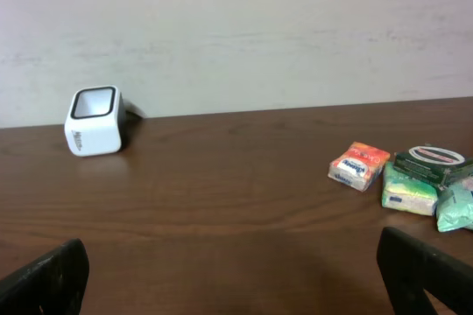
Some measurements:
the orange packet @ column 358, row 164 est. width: 5 centimetres.
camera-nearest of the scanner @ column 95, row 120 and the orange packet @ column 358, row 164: The orange packet.
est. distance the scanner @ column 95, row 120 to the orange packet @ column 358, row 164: 39 centimetres.
